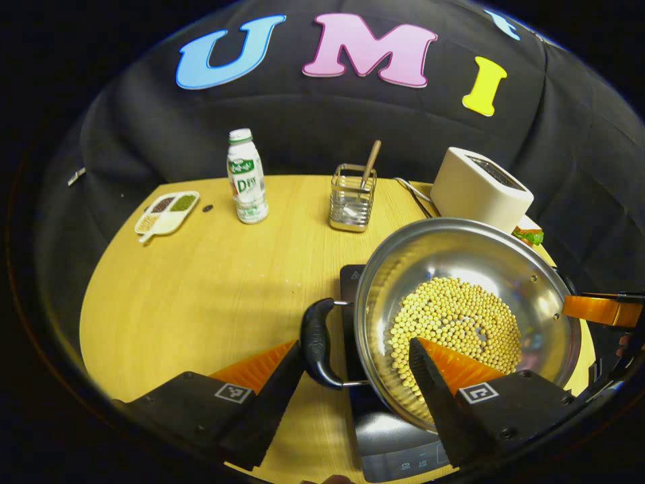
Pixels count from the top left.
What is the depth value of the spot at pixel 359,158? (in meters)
Roughly 0.617 m.
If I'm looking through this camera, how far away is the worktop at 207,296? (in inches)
Roughly 11.4 in.
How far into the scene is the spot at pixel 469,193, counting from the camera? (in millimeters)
Roughly 315 mm.
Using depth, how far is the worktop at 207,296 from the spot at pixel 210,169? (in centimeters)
Roughly 51.2 cm.
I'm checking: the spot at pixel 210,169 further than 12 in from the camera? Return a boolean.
True
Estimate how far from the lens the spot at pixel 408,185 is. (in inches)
Roughly 20.7 in.
